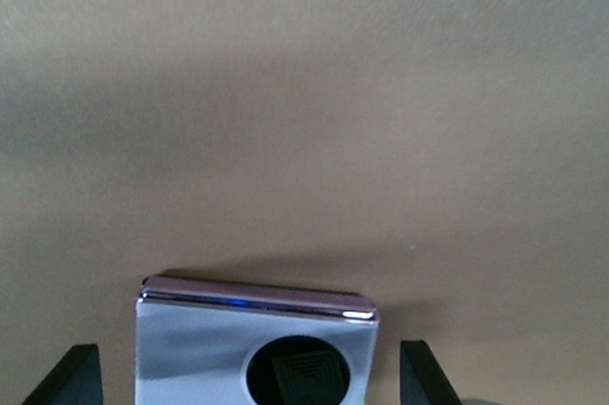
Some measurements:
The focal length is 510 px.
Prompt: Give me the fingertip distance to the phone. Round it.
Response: 1 centimeter.

